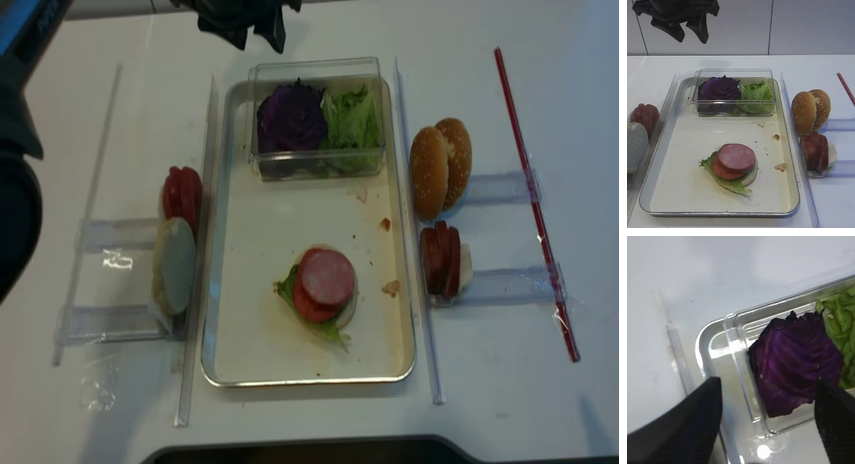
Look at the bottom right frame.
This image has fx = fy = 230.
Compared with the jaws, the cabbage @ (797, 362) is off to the right.
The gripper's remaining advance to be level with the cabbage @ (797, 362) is 12.3 cm.
